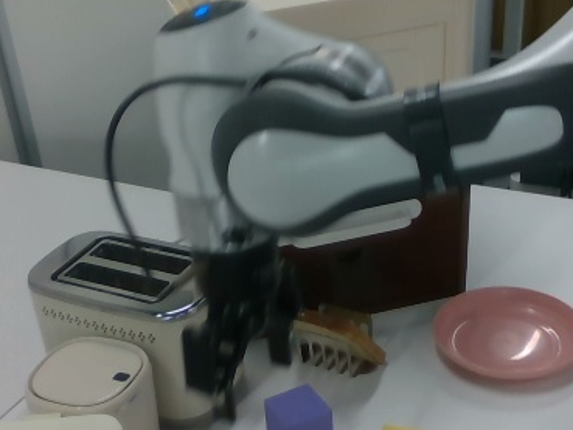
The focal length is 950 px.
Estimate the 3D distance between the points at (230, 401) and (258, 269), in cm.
12.7
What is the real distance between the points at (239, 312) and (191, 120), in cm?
18.5
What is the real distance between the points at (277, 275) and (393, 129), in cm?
24.2
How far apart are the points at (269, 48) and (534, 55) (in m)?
0.195
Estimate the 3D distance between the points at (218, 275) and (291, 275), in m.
0.108
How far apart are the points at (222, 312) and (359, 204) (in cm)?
21.3
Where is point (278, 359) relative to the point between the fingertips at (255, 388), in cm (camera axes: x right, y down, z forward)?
2.2, -2.5, 2.7
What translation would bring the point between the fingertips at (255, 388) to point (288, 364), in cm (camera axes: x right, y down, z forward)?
3.1, -2.1, 2.2
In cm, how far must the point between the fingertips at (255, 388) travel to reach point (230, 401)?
5.5
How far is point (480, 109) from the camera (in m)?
0.568
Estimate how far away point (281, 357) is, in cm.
89.8
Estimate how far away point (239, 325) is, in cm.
81.1
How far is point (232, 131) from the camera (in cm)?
61.4
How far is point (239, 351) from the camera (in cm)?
80.9
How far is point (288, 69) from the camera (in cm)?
66.4
